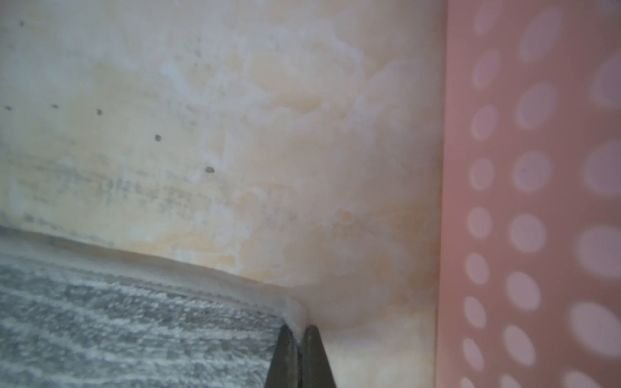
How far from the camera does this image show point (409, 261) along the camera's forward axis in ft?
0.323

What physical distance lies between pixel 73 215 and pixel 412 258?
147mm

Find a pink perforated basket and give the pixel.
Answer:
(537,167)

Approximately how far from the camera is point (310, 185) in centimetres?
9.3

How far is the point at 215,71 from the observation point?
0.285 ft

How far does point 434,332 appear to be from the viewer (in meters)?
0.103

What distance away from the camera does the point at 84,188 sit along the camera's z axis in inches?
3.54

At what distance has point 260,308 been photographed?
0.096 meters

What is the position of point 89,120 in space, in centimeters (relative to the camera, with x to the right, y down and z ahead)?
(-8.8, -3.0, 8.7)

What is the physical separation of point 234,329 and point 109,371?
5.6 cm

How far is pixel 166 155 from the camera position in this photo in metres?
0.090

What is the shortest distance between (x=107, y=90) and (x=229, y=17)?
0.055 m

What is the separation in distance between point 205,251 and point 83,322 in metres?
0.059

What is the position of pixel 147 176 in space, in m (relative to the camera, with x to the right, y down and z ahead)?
(-0.066, -0.009, 0.090)

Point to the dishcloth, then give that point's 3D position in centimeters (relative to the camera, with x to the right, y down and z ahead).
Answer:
[117,319], at (-8.2, 4.8, 9.3)

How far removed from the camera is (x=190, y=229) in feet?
0.306
